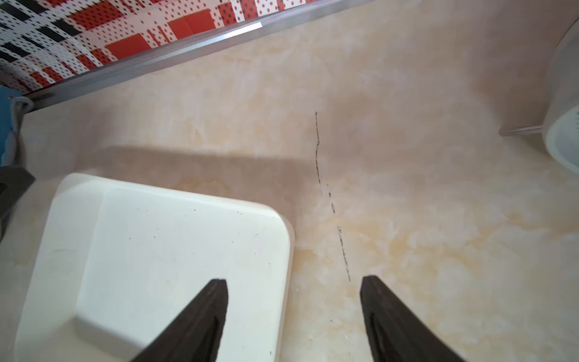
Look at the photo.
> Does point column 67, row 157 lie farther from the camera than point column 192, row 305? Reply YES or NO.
YES
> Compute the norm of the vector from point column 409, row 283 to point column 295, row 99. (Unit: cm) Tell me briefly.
Looks like 18.3 cm.
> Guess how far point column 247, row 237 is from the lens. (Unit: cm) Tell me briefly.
That's 20.0 cm.
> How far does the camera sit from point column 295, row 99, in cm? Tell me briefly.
Looks like 20.9 cm.
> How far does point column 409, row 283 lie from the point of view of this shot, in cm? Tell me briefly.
15.9 cm, roughly.
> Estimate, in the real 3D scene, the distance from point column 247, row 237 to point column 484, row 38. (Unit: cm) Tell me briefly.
They're about 26.6 cm apart.
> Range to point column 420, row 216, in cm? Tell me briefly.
That's 16.4 cm.
